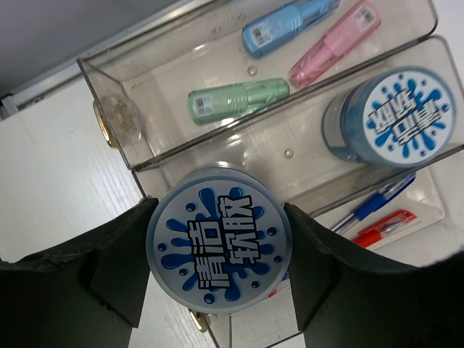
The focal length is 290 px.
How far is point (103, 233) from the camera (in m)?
0.097
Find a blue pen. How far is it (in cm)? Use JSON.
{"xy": [276, 28], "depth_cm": 22.7}
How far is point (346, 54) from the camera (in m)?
0.235
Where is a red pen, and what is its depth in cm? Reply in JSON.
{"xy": [384, 228], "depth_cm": 25.2}
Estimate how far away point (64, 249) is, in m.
0.082
